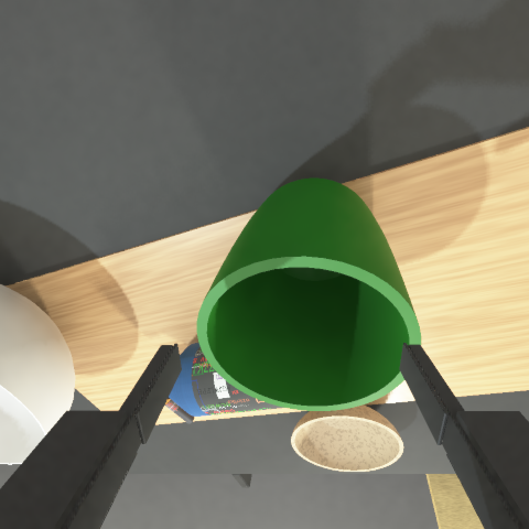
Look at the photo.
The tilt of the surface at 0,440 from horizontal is 83°.
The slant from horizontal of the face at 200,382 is 43°.
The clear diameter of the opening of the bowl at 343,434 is 10.6cm.
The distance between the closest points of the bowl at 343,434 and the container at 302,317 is 12.7cm.
